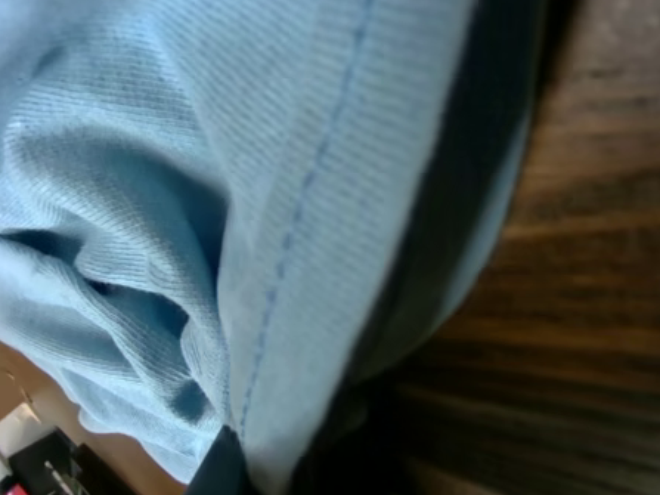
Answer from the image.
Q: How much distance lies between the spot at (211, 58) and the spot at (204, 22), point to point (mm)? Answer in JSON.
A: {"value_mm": 4}
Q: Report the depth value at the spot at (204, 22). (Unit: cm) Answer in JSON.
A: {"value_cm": 6.0}
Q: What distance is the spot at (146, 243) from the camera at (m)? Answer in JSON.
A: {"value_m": 0.084}
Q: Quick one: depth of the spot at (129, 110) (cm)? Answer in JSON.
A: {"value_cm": 7.5}
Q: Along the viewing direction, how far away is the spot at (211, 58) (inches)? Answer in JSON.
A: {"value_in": 2.4}
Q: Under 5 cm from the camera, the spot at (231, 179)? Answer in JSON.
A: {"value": false}
